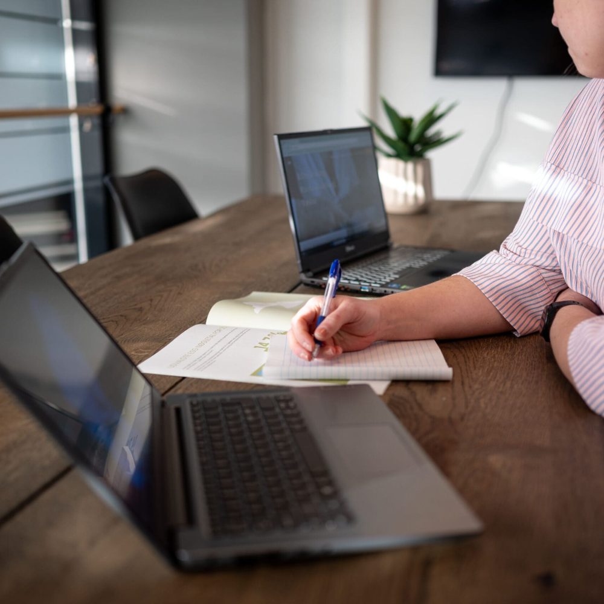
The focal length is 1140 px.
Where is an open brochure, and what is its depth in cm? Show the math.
Location: (236, 342)
Endpoints: (138, 366), (386, 380)
Size in pixels = √((386 − 138)² + (380 − 366)²) = 248 px
Physical size ≈ 28.2 cm
Distance = focal length × physical size / size in pixels = 1140 × 28.2 / 248 = 129.6 cm
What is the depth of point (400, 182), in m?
2.24
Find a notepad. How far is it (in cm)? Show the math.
Location: (362, 363)
Endpoints: (266, 363), (445, 361)
Size in pixels = √((445 − 266)² + (363 − 361)²) = 179 px
Physical size ≈ 18.9 cm
Distance = focal length × physical size / size in pixels = 1140 × 18.9 / 179 = 120.4 cm
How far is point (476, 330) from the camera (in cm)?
132.4
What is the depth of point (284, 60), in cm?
371.6
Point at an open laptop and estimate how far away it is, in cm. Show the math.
Location: (350, 217)
Endpoints: (281, 135), (410, 287)
Size in pixels = √((410 − 281)² + (287 − 135)²) = 199 px
Physical size ≈ 29.3 cm
Distance = focal length × physical size / size in pixels = 1140 × 29.3 / 199 = 167.8 cm
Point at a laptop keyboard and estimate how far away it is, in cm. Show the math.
Location: (264, 467)
Endpoints: (195, 398), (328, 529)
Size in pixels = √((328 − 195)² + (529 − 398)²) = 187 px
Physical size ≈ 16.0 cm
Distance = focal length × physical size / size in pixels = 1140 × 16.0 / 187 = 97.5 cm
